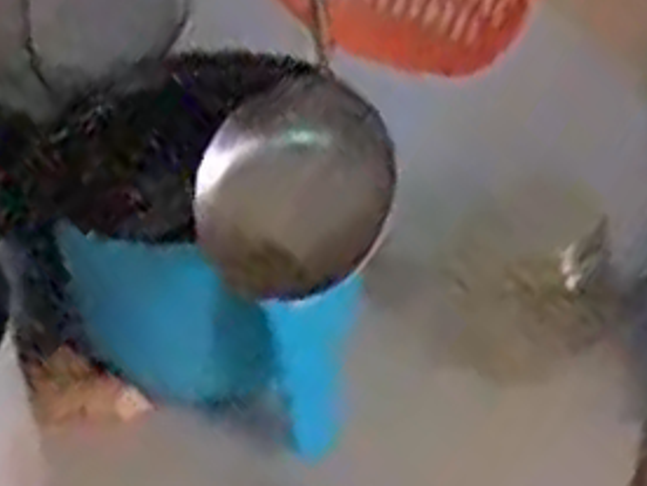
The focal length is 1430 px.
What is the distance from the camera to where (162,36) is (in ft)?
1.963

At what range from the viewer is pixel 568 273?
0.701 meters

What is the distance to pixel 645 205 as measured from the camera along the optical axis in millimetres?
686

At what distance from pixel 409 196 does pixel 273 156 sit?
7.3 centimetres

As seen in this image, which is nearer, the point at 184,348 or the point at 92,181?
the point at 92,181

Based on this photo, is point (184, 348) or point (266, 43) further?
point (184, 348)

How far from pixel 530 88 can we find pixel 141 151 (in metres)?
0.181

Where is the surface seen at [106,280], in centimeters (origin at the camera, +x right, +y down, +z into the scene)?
(-10.0, 1.7, 66.6)

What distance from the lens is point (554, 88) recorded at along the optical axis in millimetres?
661

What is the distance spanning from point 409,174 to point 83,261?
157mm

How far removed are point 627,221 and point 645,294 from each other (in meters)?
0.039

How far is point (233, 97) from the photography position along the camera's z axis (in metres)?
0.630

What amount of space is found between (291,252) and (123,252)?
0.081 m

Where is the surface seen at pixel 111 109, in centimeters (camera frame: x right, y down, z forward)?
(-9.1, -5.7, 61.3)

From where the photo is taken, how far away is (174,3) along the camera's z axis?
0.588 metres

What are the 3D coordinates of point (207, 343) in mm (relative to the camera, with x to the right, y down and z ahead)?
(-56, 49, 699)

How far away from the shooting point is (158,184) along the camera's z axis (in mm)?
643

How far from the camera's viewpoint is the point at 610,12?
64.2 centimetres

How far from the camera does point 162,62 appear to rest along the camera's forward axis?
23.89 inches

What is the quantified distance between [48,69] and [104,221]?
85 millimetres
